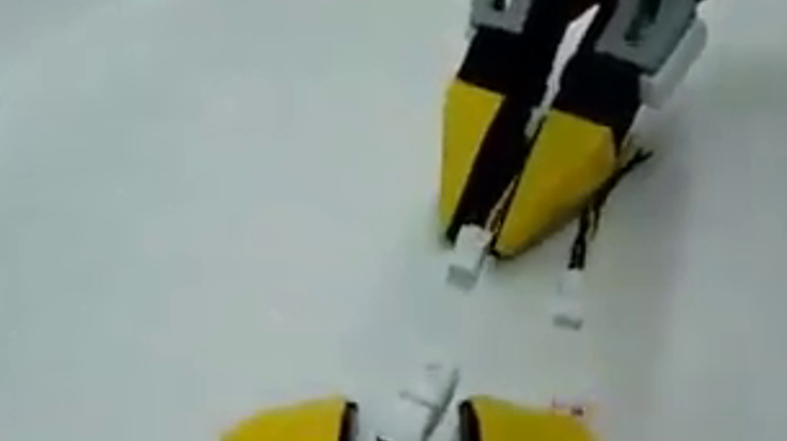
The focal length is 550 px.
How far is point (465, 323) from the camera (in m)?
0.152
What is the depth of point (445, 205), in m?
0.172
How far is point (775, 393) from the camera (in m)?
0.119
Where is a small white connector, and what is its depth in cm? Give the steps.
Pixel: (468, 254)
Endpoints: (458, 288), (478, 227)
Size in the image = sqrt((478 - 458)^2 + (288 - 227)^2) = 64 px
Actual size ≈ 2.0 cm
Depth = focal length * actual size / size in the image = 550 * 2.0 / 64 = 17.2 cm
